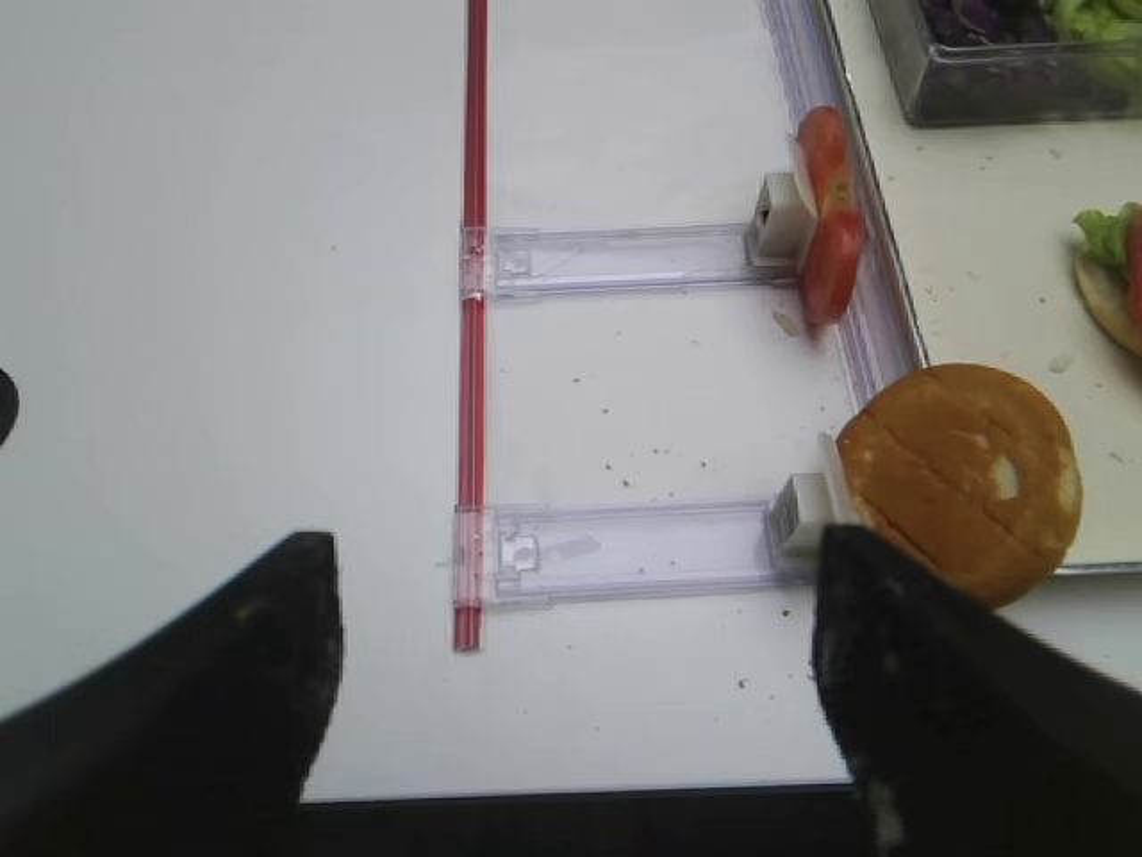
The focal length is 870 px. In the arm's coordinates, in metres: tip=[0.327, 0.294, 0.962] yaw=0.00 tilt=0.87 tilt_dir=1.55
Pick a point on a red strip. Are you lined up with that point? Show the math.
Red strip: at (470, 616)
Spot straight below the gripper: (562, 754)
Error right in the picture: about -0.034 m
Error up in the picture: about 0.048 m
Picture right, in the arm's axes = (cos(yaw), sin(yaw)) = (cos(0.00), sin(0.00)) = (1.000, 0.000)
Picture up, in the arm's axes = (-sin(yaw), cos(yaw)) = (0.000, 1.000)
Move = error right * picture right + error up * picture up = -0.034 * (1.000, 0.000) + 0.048 * (0.000, 1.000) = (-0.034, 0.048) m
Goal = tip + move = (0.327, 0.294) + (-0.034, 0.048) = (0.293, 0.342) m
Distance to move = sqrt((-0.034)^2 + 0.048^2) = 0.059 m
Lined up (within 0.02 m)? 0.059 >= 0.02, so no
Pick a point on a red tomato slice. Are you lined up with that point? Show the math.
Red tomato slice: at (839, 240)
Spot straight below the gripper: (562, 754)
Error right in the picture: about 0.108 m
Error up in the picture: about 0.178 m
Picture right, in the arm's axes = (cos(yaw), sin(yaw)) = (cos(0.00), sin(0.00)) = (1.000, 0.000)
Picture up, in the arm's axes = (-sin(yaw), cos(yaw)) = (0.000, 1.000)
Move = error right * picture right + error up * picture up = 0.108 * (1.000, 0.000) + 0.178 * (0.000, 1.000) = (0.108, 0.178) m
Goal = tip + move = (0.327, 0.294) + (0.108, 0.178) = (0.435, 0.472) m
Distance to move = sqrt(0.108^2 + 0.178^2) = 0.208 m
Lined up (within 0.02 m)? 0.208 >= 0.02, so no
